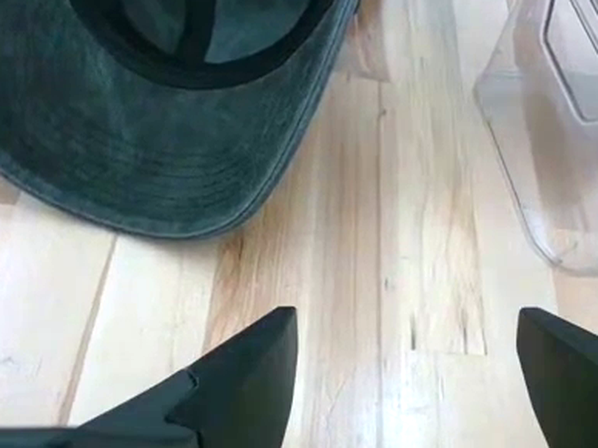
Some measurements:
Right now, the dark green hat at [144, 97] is 18.5 centimeters from the gripper tips.
